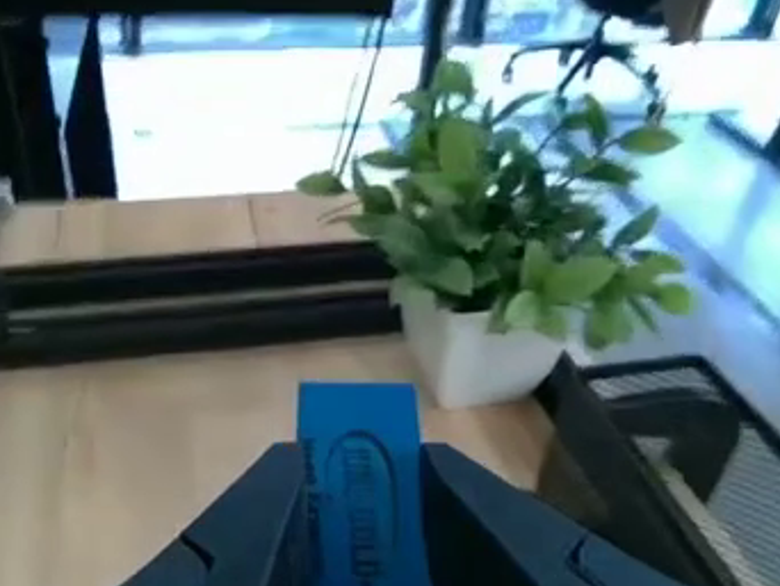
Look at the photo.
Q: Euclidean distance, fingertips → the small blue block located at <356, 534>?
A: 1.3 cm from the fingertips.
Q: How much do the fingers need to go left or right to get in line with the small green plant located at <512, 224>?
A: Just about 7.7 cm right.
Q: Say the depth of the small green plant located at <512, 224>.
A: Somewhere near 30.4 cm.
